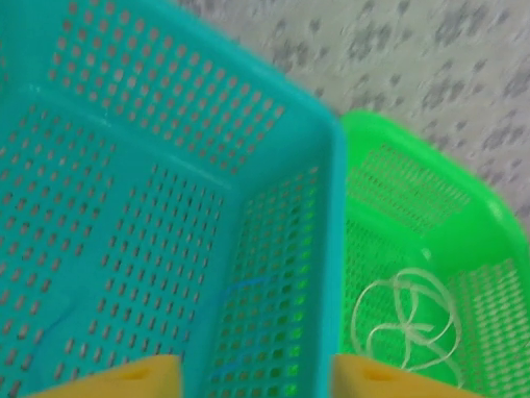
**Question:** Relative to my gripper, is the green basket at (423, 220) on the left or the right? Tell me briefly.
**Answer:** right

**Question:** Relative to my gripper, is the teal basket at (126, 187) on the left or the right? Tell me briefly.
**Answer:** left

**Question:** After going 100mm forward, am I still short of the teal basket at (126, 187)? True or false?
**Answer:** true

